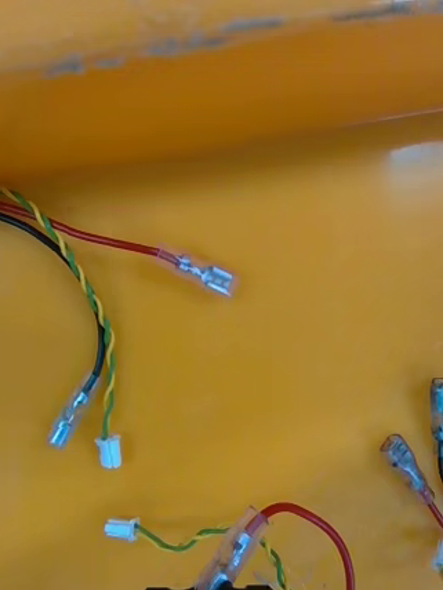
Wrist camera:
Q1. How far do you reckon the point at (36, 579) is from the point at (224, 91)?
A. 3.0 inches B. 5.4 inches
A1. B.

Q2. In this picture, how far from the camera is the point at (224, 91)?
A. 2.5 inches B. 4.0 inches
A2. B.

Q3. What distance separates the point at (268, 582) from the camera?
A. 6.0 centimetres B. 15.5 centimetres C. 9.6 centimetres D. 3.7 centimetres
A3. B.

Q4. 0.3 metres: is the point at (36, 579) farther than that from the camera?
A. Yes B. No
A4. B.

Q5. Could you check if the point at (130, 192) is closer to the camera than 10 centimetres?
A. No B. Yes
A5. A.

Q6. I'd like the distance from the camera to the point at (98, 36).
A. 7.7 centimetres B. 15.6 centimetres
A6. A.

